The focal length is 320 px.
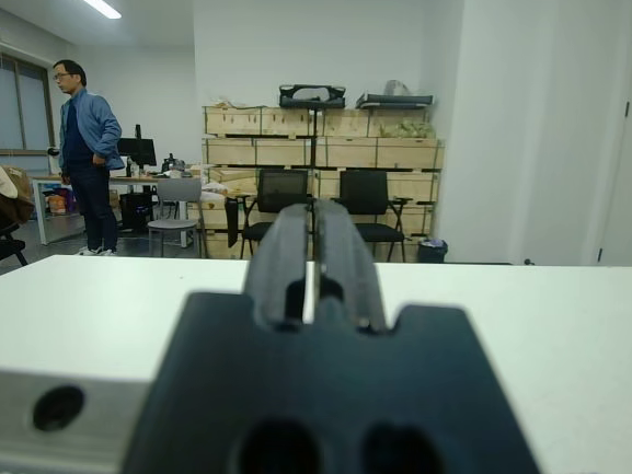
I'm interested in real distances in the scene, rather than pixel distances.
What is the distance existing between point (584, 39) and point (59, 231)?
4.961 m

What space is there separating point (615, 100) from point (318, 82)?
2271 mm

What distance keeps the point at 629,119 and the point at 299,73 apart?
2.528m

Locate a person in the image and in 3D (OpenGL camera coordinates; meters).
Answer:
(84,154), at (-1.691, 0.602, -2.306)

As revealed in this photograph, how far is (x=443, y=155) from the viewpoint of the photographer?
2565mm

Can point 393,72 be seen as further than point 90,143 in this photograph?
Yes

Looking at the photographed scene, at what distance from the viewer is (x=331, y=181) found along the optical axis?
106.43 inches

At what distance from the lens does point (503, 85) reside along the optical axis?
7.808 feet

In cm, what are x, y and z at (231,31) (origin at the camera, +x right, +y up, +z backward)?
(-76.7, 187.2, -292.0)

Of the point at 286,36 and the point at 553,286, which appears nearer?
the point at 553,286

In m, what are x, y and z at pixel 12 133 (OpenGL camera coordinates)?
(-3.719, 1.278, -3.781)

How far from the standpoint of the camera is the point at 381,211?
8.335ft

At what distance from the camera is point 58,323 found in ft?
1.267

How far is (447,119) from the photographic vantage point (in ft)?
8.191

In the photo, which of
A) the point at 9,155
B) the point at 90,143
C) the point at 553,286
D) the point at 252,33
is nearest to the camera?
the point at 553,286

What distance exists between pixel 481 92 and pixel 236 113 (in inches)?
75.93

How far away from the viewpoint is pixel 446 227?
257.0 centimetres

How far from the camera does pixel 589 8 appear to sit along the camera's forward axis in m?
2.236
